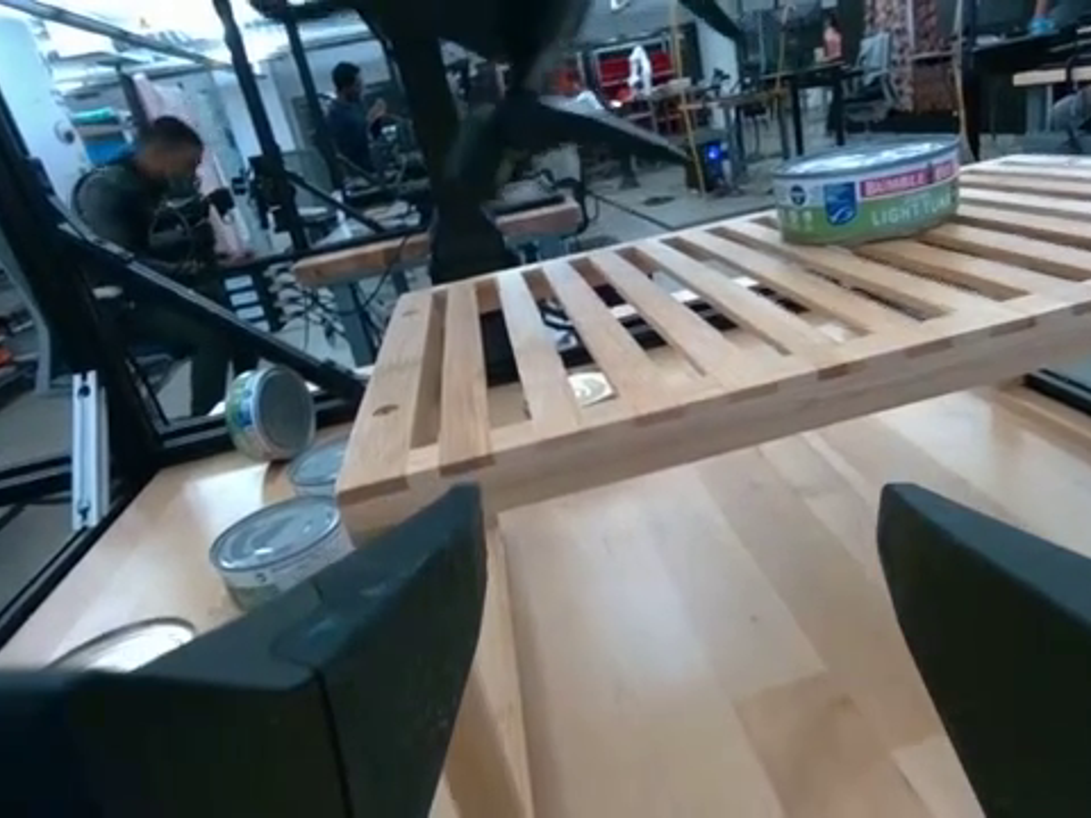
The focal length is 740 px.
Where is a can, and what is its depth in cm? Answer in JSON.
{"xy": [267, 401], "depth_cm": 70.6}
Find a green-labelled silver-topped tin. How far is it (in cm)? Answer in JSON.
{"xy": [864, 194], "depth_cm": 33.2}
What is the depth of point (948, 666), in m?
0.089
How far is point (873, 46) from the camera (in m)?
4.120
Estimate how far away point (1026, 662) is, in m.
0.074
